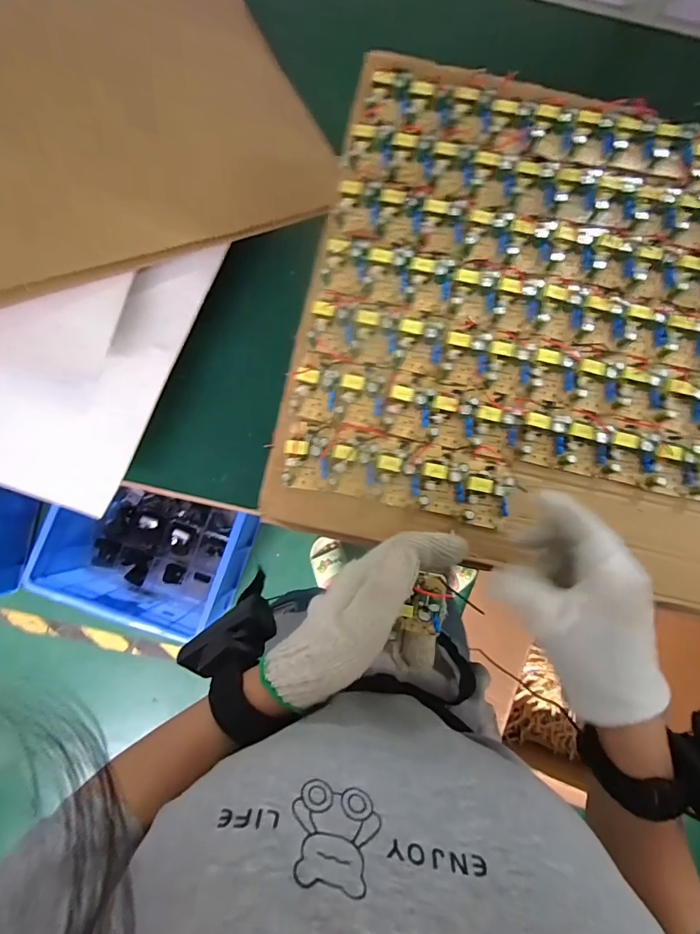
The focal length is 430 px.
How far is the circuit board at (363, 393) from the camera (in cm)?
33.9
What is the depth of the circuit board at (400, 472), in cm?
33.2
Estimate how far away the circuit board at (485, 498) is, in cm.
33.1
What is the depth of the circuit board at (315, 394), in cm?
34.0
